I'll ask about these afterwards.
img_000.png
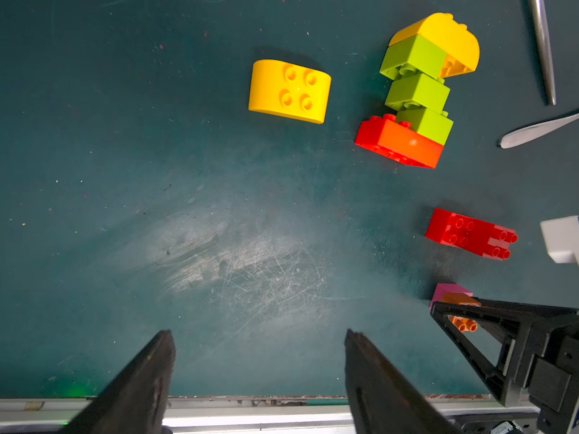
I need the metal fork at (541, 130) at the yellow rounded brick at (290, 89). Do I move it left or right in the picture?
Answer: left
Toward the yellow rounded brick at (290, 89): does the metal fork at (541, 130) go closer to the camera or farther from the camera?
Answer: closer
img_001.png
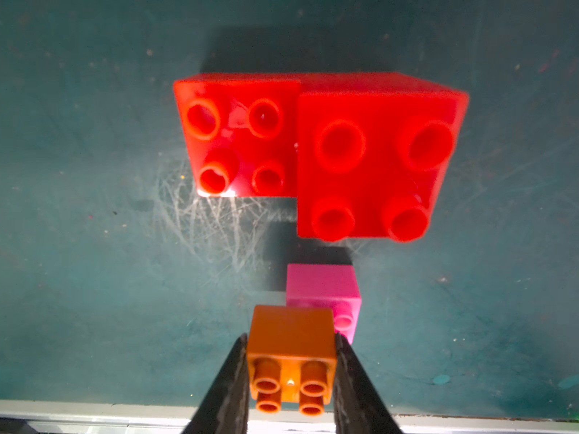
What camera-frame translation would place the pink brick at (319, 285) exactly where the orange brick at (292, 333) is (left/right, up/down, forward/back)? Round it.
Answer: 1 centimeter left / 1 centimeter down / 2 centimeters back
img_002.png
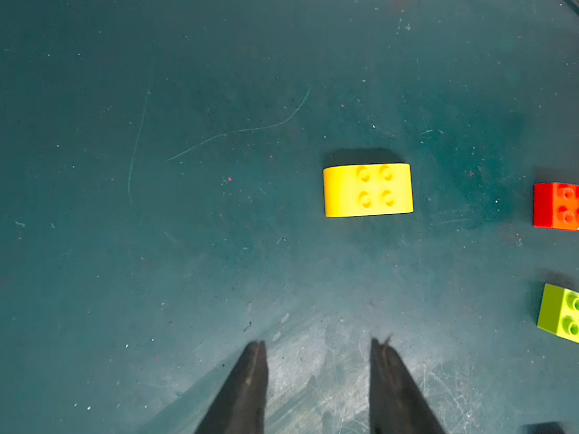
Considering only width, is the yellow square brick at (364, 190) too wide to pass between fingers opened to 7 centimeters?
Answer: no
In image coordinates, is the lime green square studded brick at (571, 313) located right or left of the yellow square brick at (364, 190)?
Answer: right
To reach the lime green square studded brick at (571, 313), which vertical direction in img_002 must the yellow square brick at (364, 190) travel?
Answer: down
